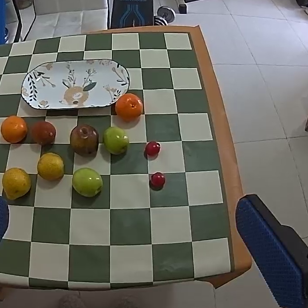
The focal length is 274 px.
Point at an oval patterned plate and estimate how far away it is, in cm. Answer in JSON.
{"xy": [75, 85], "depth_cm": 69.1}
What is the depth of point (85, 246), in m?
0.482
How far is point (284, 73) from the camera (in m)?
1.679
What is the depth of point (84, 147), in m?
0.554
